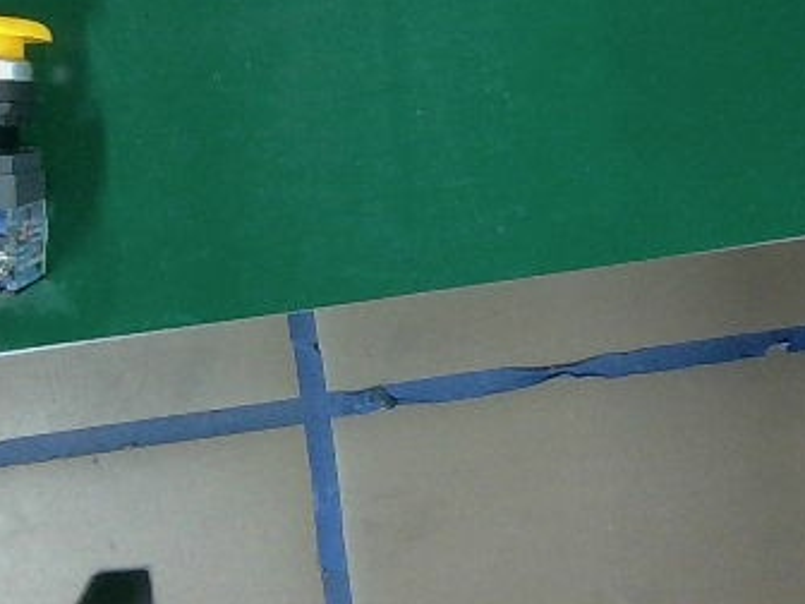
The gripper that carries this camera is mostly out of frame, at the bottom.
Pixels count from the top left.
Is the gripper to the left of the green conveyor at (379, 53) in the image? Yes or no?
no
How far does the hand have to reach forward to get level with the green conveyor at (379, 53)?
196mm
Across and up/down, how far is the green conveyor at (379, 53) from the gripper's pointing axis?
left: 20mm, up: 77mm
